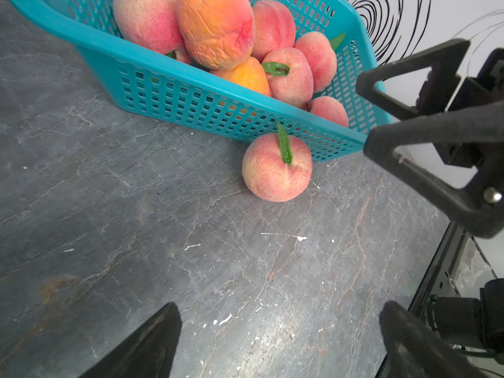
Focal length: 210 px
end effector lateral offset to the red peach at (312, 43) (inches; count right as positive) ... 2
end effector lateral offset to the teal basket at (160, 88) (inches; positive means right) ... -4
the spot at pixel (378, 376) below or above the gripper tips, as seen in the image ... below
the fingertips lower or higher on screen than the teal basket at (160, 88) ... lower
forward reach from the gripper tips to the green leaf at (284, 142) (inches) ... 6
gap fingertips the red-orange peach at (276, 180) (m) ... 0.13
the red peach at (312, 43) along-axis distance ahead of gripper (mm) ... 309
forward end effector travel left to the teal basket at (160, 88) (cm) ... 13
